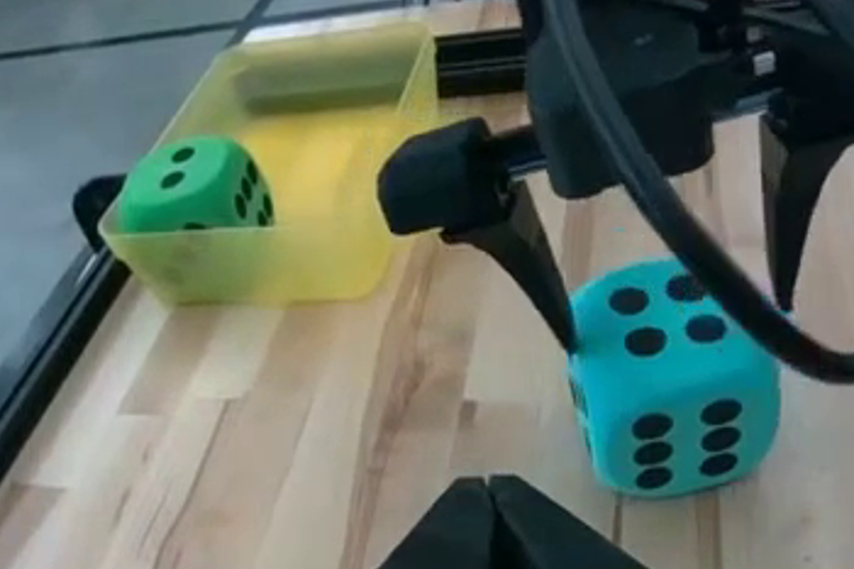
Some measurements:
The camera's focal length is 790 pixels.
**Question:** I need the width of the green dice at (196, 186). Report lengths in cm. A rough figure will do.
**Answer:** Approximately 9 cm.

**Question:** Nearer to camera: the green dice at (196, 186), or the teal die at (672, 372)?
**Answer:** The teal die.

